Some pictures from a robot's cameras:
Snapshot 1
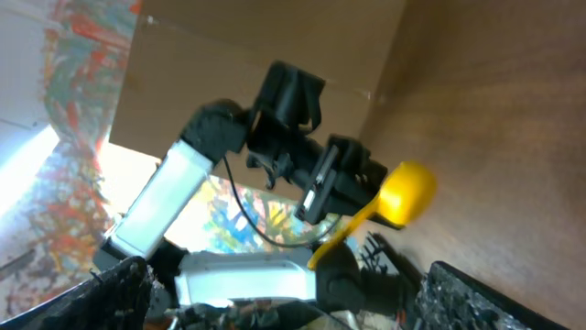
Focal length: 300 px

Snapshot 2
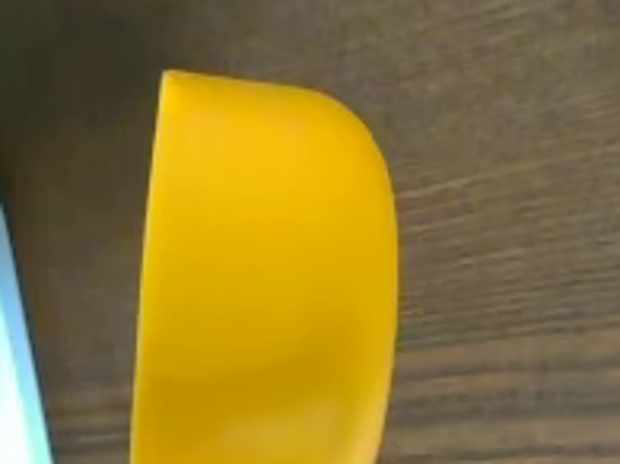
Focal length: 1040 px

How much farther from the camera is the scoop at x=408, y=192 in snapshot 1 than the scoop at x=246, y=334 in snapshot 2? 158 millimetres
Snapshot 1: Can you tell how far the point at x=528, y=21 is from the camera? 395 millimetres
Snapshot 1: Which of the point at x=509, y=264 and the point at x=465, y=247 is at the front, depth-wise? The point at x=509, y=264
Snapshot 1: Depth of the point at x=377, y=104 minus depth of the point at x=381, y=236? 262 millimetres
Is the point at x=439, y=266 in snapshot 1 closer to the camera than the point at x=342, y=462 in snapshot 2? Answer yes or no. Yes
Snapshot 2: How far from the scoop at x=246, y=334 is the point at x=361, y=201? 20 millimetres
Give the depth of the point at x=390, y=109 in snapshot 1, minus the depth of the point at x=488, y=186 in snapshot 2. 526 millimetres
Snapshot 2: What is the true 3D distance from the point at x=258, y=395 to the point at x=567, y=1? 171 millimetres
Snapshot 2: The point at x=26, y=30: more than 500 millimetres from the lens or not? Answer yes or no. No
